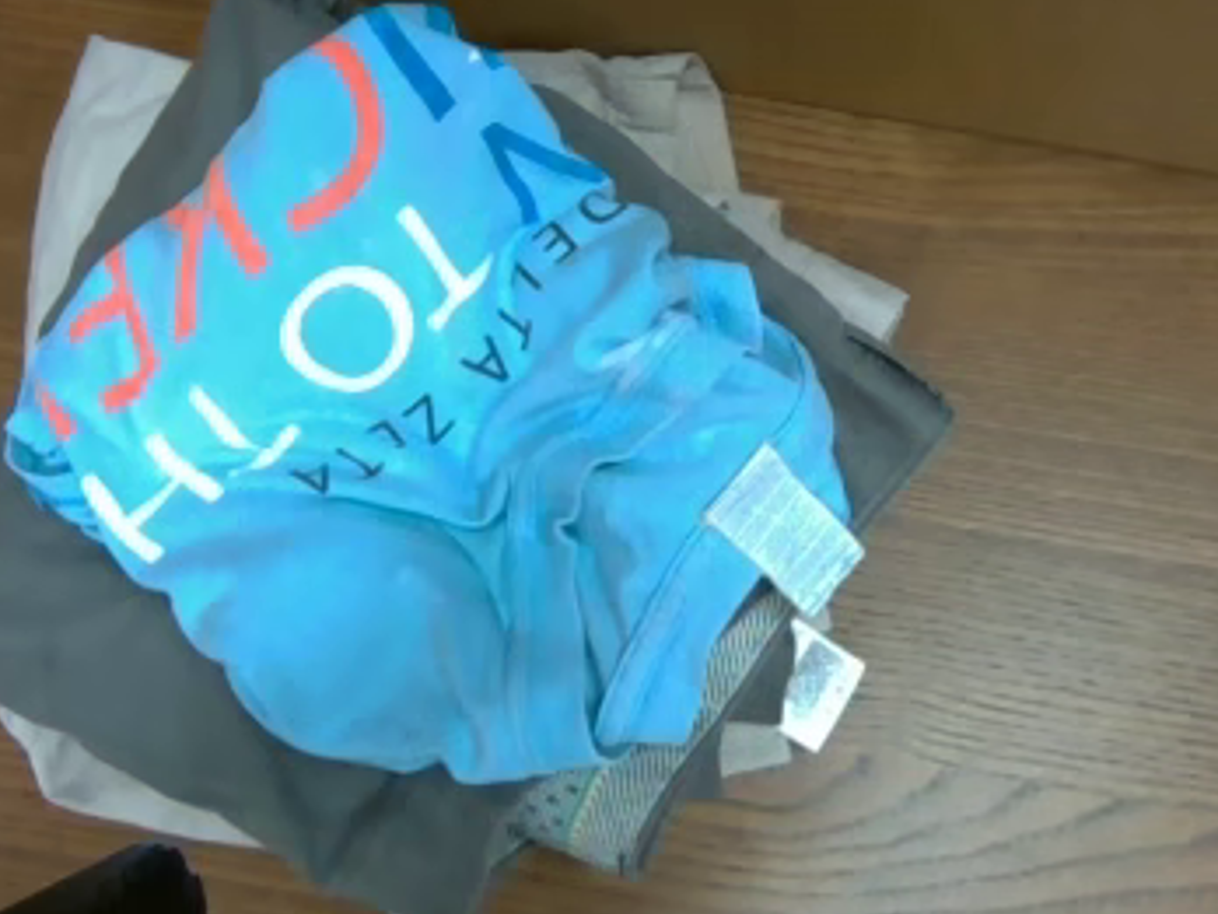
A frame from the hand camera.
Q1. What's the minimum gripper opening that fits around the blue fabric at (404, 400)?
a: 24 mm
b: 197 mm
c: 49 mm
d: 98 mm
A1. b

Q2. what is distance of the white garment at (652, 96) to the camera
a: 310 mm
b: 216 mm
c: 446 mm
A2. c

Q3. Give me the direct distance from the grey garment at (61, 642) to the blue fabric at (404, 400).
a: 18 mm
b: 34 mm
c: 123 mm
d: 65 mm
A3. c

